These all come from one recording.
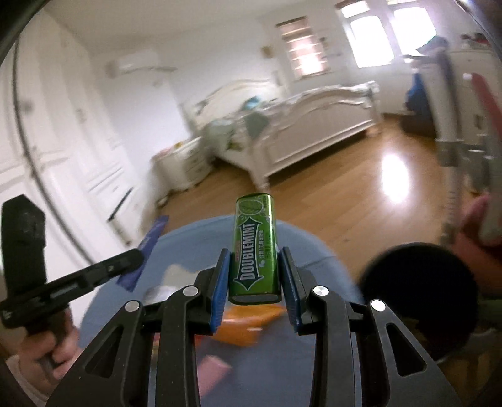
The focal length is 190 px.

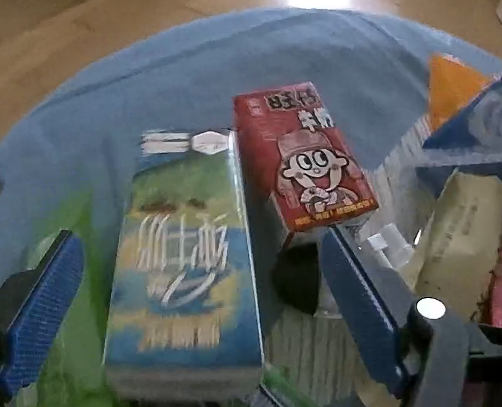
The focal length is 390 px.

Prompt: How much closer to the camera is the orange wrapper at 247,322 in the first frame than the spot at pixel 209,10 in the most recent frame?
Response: 0.97 m

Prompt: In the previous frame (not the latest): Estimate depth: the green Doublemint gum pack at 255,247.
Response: 0.12 m

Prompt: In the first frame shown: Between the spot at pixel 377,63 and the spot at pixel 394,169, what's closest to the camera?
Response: The spot at pixel 394,169

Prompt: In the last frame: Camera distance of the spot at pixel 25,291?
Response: 0.08 m

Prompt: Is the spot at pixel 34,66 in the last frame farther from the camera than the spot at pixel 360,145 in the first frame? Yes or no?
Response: No

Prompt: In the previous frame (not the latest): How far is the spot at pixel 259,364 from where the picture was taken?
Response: 0.17 m

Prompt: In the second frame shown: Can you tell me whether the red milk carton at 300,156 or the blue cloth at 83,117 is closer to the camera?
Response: The red milk carton

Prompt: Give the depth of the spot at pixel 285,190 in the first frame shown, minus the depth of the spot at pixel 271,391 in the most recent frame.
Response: 1.49 m

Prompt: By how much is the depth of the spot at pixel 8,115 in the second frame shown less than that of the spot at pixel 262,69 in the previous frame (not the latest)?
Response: 2.23 m

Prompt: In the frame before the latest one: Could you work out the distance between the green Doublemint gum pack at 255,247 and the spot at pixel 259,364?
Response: 0.17 m

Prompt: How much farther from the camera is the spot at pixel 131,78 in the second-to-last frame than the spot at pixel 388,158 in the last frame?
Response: 1.77 m

